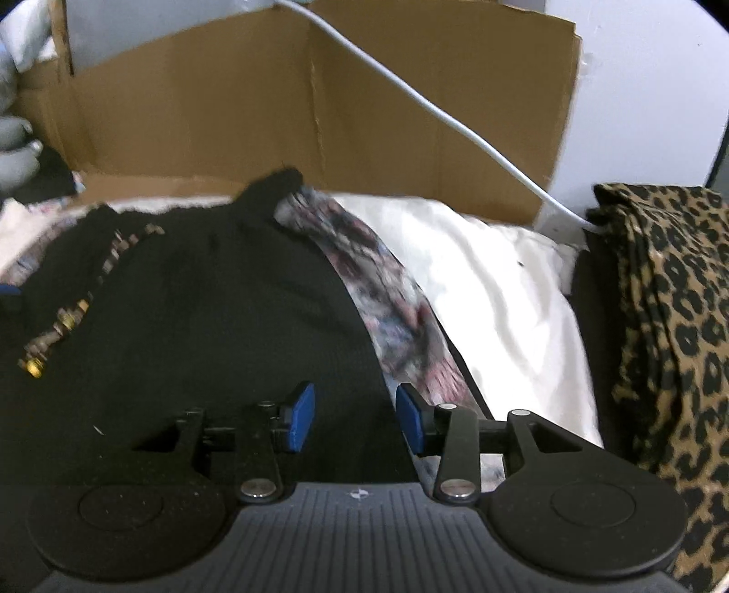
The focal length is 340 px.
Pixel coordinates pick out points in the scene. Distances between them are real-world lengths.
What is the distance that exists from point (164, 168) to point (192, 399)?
1.342 ft

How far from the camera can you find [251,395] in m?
0.169

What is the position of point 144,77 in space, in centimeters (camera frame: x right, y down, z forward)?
(-29.4, -31.6, 30.9)

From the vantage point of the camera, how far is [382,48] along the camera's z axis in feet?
0.722

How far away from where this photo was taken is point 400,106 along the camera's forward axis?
0.836ft

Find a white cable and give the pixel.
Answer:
(455, 122)

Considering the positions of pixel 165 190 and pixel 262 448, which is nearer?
pixel 262 448

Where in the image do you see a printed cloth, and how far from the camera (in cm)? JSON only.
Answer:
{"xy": [401, 319], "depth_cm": 20.2}

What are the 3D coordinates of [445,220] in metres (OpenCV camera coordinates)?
(0.068, -0.073, 0.264)

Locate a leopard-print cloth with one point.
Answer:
(674,329)

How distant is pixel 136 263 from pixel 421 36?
11.39 inches

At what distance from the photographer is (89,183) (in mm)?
443

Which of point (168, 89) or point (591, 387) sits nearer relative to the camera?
point (591, 387)

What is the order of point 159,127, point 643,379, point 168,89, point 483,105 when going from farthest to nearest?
1. point 159,127
2. point 168,89
3. point 483,105
4. point 643,379

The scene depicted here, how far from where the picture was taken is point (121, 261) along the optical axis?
22.7 cm

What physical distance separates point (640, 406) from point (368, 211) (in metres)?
0.252

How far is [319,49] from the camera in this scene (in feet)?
0.787

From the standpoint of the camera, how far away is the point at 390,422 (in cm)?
16.9

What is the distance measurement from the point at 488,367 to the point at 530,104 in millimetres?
213

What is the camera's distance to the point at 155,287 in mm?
211
